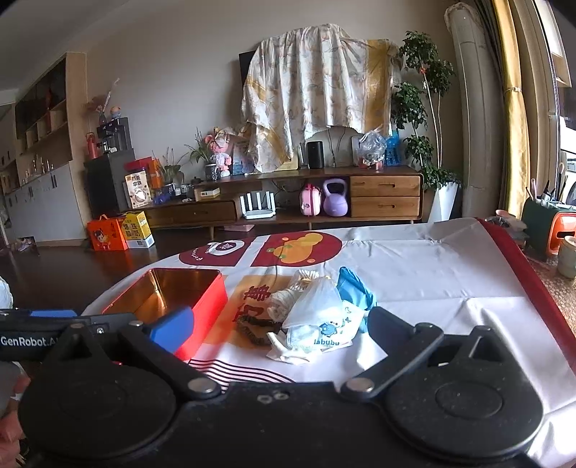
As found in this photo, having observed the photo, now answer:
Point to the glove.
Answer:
(354,288)

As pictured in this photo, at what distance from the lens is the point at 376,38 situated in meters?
1.503

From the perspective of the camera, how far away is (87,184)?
2310 millimetres

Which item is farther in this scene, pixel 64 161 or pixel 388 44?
pixel 64 161

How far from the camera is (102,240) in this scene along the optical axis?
2197mm

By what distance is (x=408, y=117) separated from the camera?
1586mm

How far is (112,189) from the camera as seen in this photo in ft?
6.897

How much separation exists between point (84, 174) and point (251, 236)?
2.034 metres

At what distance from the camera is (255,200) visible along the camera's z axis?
2088mm

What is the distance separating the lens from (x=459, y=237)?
23.12 inches

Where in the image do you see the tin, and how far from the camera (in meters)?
(169, 299), 0.543 meters

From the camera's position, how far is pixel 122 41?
1.800 meters

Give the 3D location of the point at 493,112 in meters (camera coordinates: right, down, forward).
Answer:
(1.411, -0.891, 1.201)

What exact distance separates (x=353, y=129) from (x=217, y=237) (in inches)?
55.00

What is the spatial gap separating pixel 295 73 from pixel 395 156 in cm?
98.2

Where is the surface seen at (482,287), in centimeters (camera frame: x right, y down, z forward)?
(40.0, 8.3, 42.2)

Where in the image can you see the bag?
(316, 306)

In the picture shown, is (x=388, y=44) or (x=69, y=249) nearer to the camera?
(x=388, y=44)

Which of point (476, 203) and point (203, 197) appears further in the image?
point (203, 197)

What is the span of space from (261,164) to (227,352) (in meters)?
1.831
